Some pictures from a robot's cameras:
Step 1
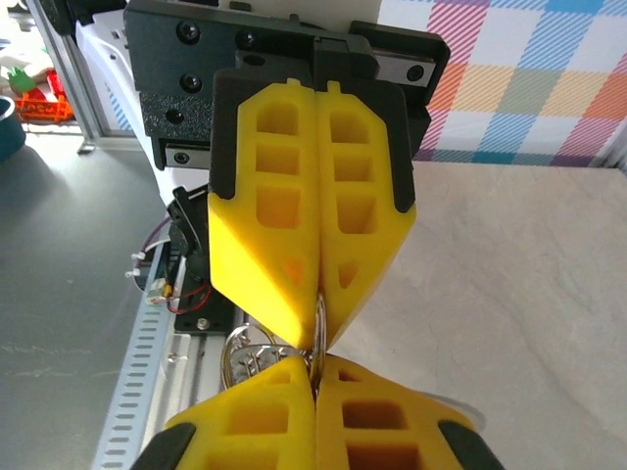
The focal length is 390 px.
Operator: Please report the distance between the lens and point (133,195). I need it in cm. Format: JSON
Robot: {"answer_cm": 60.6}
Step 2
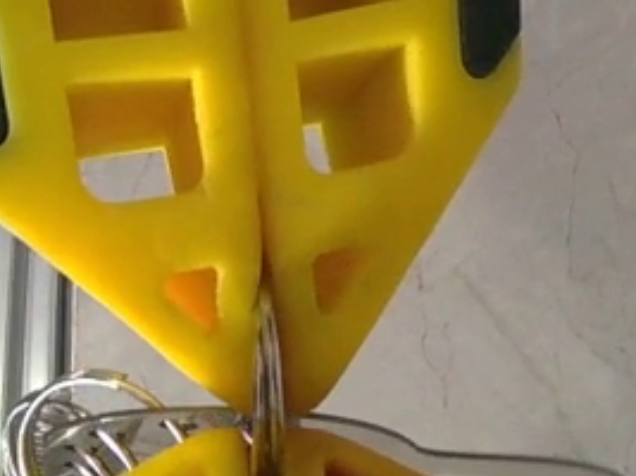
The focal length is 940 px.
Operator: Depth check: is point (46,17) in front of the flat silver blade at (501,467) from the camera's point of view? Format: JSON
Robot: {"answer": true}
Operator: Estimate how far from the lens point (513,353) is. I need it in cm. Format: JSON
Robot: {"answer_cm": 41.2}
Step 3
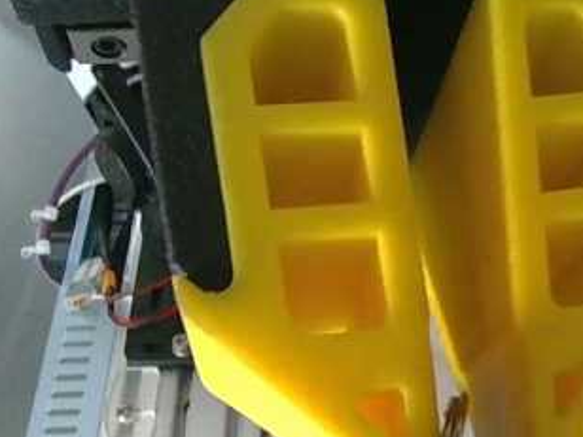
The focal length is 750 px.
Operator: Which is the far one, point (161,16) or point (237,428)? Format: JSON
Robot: {"answer": "point (237,428)"}
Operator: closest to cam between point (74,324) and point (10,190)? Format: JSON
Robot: {"answer": "point (74,324)"}
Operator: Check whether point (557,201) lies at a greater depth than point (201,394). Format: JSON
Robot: {"answer": false}
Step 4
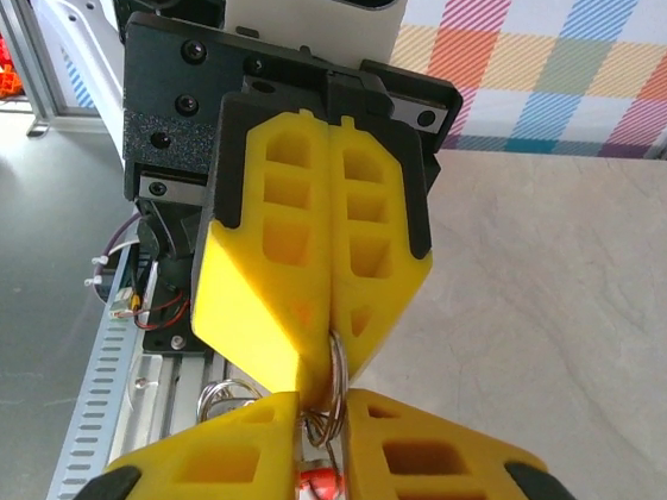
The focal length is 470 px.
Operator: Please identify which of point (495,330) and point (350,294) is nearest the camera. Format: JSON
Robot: {"answer": "point (350,294)"}
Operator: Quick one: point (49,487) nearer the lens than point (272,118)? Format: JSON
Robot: {"answer": false}
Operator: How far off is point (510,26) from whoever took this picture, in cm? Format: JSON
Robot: {"answer_cm": 65.1}
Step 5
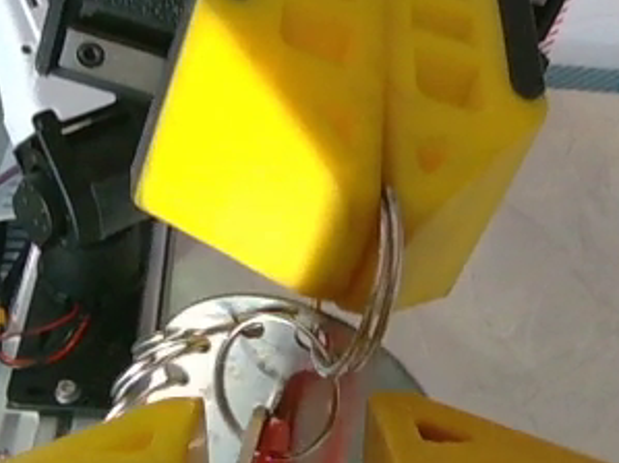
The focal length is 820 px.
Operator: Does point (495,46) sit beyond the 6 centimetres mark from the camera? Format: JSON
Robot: {"answer": true}
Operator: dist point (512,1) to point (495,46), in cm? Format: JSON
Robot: {"answer_cm": 1.4}
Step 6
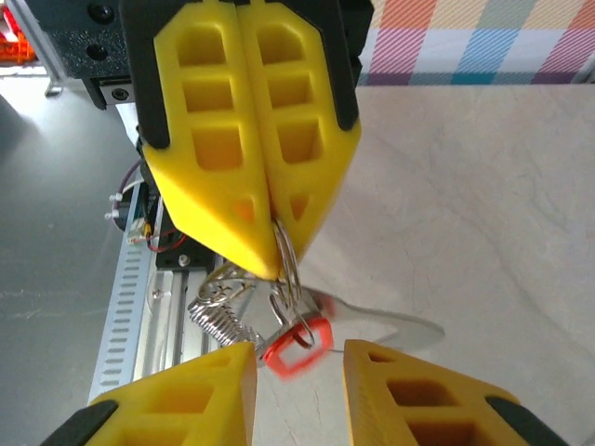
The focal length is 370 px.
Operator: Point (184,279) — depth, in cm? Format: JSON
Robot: {"answer_cm": 44.1}
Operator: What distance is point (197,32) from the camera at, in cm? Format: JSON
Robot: {"answer_cm": 8.2}
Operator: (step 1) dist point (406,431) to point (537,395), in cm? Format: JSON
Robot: {"answer_cm": 47.7}
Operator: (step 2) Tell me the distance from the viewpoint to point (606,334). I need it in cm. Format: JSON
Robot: {"answer_cm": 41.9}
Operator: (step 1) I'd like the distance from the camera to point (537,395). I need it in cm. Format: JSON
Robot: {"answer_cm": 44.0}
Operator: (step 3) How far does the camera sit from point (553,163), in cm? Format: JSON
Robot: {"answer_cm": 8.5}
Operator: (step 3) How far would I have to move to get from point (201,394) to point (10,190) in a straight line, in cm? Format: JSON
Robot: {"answer_cm": 21.2}
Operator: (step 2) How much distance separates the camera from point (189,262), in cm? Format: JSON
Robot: {"answer_cm": 7.9}
